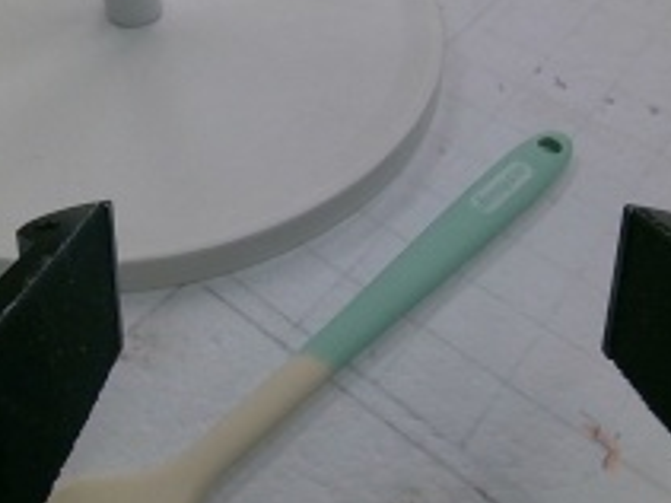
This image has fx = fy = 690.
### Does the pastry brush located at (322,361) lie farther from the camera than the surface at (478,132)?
Nope.

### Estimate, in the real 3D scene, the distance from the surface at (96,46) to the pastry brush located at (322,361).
129 mm.

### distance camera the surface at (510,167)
200 mm.

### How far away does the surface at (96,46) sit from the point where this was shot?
216 mm.

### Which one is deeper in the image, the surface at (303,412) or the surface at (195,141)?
The surface at (195,141).

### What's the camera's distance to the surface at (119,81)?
206 mm.

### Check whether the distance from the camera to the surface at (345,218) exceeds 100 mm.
Yep.

